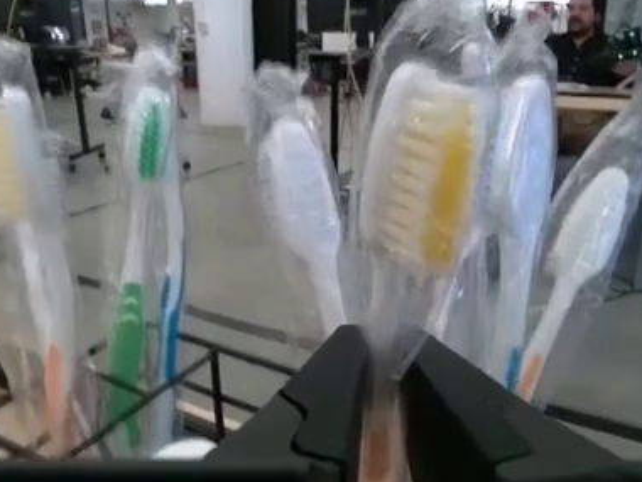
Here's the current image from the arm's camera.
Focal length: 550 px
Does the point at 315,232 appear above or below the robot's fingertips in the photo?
Above
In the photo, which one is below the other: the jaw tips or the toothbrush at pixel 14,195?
The jaw tips
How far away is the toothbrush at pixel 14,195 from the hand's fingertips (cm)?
About 9.2 cm
